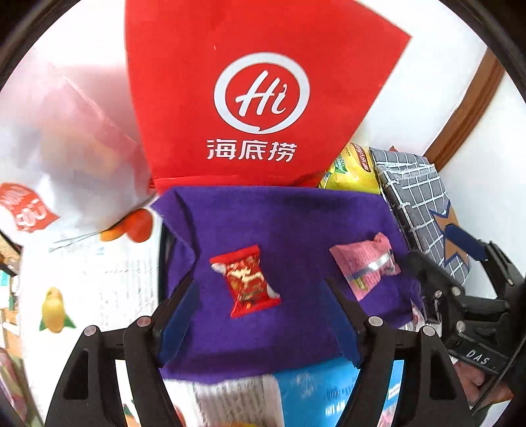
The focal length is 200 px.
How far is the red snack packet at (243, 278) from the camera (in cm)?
21.9
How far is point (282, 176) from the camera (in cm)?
24.5
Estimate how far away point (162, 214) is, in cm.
20.3
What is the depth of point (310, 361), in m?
0.159
